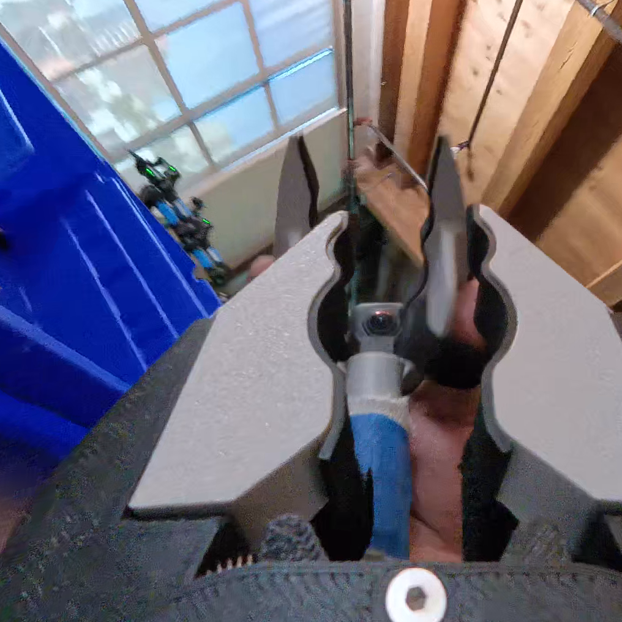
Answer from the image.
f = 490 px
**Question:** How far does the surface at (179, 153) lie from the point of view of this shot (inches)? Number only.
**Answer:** 168.3

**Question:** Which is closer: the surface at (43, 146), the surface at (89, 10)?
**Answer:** surface at (43, 146)

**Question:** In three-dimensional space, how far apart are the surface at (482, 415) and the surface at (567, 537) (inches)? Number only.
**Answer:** 0.8

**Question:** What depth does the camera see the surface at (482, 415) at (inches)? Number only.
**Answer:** 2.9

